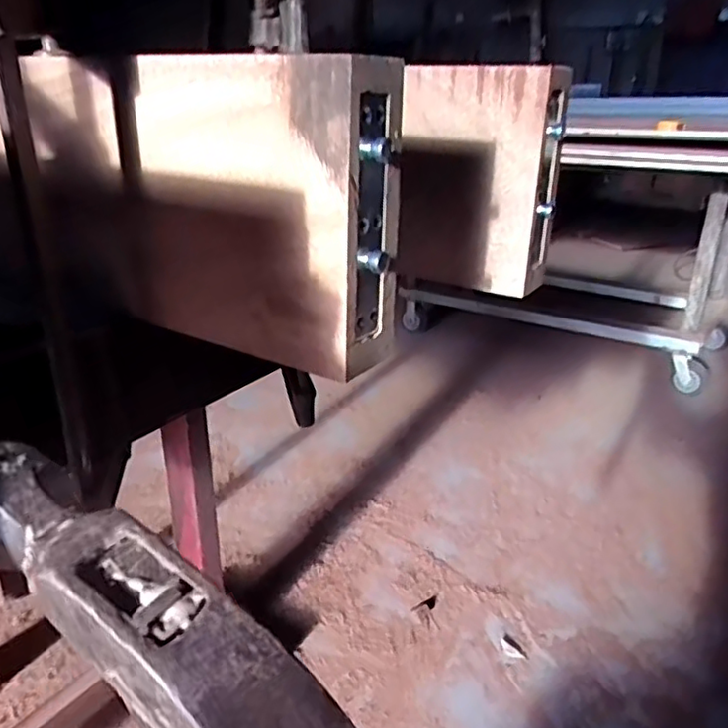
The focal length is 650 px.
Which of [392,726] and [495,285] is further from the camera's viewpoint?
[392,726]

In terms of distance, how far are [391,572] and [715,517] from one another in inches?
30.53

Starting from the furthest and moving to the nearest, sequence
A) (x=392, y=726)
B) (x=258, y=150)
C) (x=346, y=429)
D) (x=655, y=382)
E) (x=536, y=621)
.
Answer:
(x=655, y=382), (x=346, y=429), (x=536, y=621), (x=392, y=726), (x=258, y=150)

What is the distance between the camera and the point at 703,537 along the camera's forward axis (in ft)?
4.593

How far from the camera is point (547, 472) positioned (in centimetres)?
165.4

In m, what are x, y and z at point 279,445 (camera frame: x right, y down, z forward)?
(-0.225, 0.217, 1.718)

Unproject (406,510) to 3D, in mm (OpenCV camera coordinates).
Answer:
(98, 341, 1500)

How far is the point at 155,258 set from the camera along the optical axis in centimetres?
40.1

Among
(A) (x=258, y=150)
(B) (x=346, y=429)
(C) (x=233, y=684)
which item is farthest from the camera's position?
(B) (x=346, y=429)

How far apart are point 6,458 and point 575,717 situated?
1104 millimetres

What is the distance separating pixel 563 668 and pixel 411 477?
0.596m

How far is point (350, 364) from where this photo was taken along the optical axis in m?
0.342

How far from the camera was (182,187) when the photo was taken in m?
0.366

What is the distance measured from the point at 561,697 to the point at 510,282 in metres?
0.872

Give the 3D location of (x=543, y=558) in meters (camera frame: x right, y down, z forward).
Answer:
(0.376, 0.407, 1.352)

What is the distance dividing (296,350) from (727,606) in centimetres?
123.5

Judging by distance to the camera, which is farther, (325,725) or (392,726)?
(392,726)

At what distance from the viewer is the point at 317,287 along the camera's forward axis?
13.21 inches

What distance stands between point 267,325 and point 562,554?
1.183 meters

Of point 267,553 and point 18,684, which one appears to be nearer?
point 18,684

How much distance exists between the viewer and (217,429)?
178.7 cm

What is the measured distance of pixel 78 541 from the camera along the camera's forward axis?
0.478 ft

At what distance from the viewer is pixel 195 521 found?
0.976 meters
